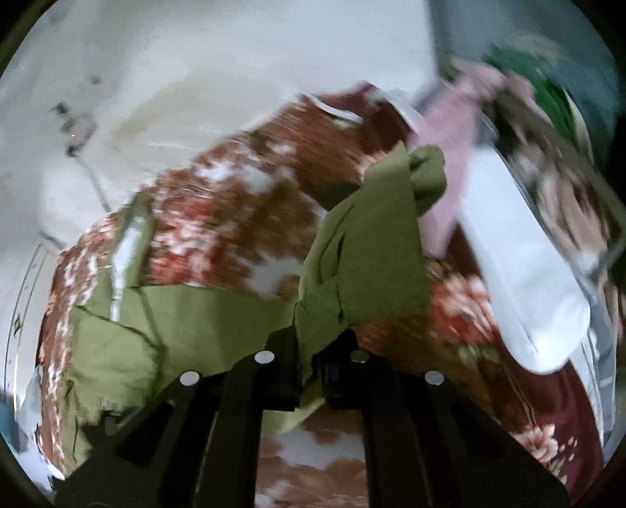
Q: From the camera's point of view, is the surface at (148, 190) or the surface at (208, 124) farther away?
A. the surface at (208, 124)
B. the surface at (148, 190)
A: B. the surface at (148, 190)
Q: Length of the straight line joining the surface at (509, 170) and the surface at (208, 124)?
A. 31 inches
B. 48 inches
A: A. 31 inches
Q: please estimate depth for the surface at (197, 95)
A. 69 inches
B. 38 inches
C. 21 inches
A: C. 21 inches
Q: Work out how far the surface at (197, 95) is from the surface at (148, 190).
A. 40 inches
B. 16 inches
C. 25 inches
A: B. 16 inches
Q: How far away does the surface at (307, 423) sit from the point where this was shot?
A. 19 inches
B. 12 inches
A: B. 12 inches
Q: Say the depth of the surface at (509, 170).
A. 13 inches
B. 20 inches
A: A. 13 inches
